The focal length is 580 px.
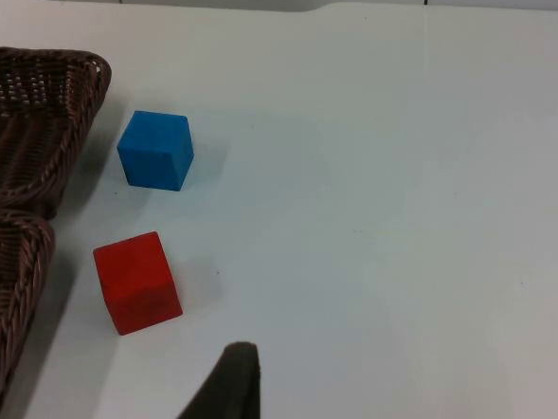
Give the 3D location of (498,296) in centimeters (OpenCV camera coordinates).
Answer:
(16.8, 6.6, 44.1)

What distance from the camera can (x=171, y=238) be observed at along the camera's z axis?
489mm

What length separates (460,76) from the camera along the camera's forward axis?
62.8cm

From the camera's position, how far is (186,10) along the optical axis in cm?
73.1

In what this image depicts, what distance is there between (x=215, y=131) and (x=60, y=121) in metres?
0.150

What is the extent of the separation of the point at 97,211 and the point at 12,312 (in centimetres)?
15.1

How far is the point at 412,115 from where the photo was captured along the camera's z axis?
23.13 inches

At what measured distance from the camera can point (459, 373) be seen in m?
0.400

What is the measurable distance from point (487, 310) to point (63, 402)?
31.1cm

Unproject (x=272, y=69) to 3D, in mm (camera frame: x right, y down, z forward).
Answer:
(-7, -155, 645)

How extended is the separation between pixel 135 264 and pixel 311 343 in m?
0.138

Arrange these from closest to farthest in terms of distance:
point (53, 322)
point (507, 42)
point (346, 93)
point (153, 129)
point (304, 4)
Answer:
point (53, 322)
point (153, 129)
point (346, 93)
point (507, 42)
point (304, 4)

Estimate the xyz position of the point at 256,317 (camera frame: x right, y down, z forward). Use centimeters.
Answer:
(-1.7, 8.2, 43.5)

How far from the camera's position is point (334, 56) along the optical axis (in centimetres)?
65.9

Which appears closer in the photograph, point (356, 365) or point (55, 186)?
point (356, 365)

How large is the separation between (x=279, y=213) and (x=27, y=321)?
8.52 inches

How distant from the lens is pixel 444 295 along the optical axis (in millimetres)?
443

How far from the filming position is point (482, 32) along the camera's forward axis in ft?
2.237

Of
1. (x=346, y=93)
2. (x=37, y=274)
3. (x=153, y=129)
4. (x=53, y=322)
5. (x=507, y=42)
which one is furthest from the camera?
(x=507, y=42)

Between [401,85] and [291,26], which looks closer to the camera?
[401,85]

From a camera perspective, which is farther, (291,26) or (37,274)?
(291,26)

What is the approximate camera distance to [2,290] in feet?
1.460

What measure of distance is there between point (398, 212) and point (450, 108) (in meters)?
0.157
